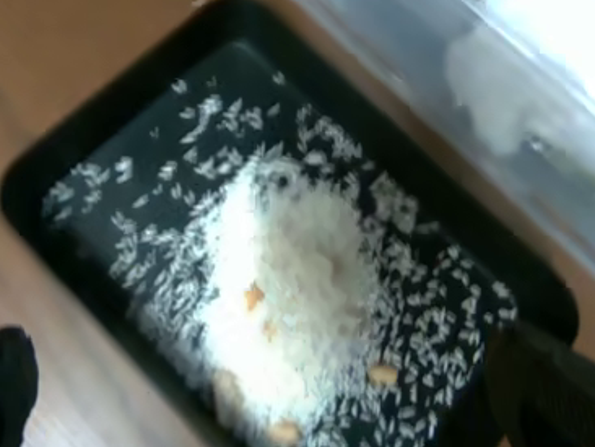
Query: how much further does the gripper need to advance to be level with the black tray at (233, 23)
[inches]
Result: 10.8
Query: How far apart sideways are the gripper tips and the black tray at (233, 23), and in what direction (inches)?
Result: left by 0.6
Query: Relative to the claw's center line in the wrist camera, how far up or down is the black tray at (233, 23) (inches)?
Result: up by 0.2
